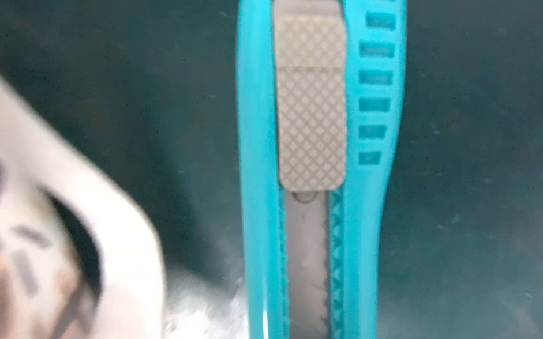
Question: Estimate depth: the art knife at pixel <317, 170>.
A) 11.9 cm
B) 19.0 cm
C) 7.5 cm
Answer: C

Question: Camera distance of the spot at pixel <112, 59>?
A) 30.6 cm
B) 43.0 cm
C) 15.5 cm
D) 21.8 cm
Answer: C

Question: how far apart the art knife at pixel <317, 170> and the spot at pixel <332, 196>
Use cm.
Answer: 0.6 cm

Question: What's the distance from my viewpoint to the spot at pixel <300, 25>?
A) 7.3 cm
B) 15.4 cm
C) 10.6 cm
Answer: A

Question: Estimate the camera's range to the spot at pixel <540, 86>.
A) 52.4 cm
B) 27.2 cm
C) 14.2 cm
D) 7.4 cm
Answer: C

